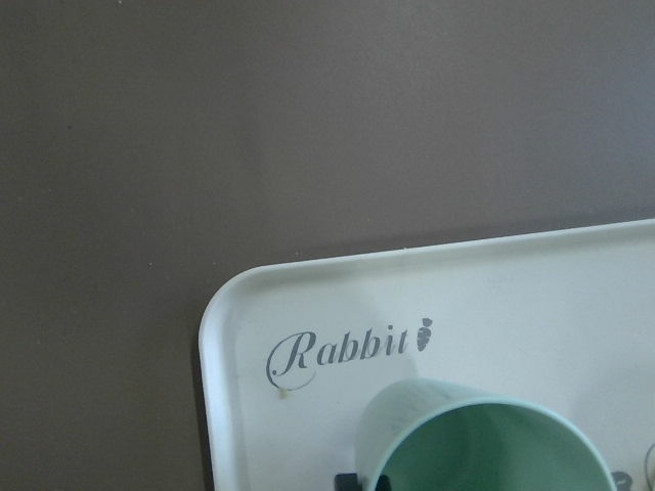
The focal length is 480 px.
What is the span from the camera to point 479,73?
0.864 ft

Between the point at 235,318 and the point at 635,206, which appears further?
the point at 635,206

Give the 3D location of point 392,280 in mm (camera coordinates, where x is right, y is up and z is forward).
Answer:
(34, -17, 248)

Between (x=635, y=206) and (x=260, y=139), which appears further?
(x=635, y=206)

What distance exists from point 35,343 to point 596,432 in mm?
292

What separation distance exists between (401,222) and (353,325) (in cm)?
6.0

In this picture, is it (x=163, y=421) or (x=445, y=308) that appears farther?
(x=445, y=308)

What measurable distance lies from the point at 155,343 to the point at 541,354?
201mm

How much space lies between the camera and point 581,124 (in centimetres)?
26.9

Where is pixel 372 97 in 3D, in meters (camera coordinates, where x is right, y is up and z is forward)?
(0.024, 0.081, 0.255)

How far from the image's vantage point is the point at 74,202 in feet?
0.76

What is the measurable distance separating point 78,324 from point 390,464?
0.546 feet

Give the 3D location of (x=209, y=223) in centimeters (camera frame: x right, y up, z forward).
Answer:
(-6.0, 1.2, 24.0)

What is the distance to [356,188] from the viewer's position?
250mm

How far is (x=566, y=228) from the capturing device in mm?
265

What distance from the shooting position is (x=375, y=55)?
0.841 ft

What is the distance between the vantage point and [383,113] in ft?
0.84

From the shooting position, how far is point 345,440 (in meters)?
0.24

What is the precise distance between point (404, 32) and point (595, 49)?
113 millimetres

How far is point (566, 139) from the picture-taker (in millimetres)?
268
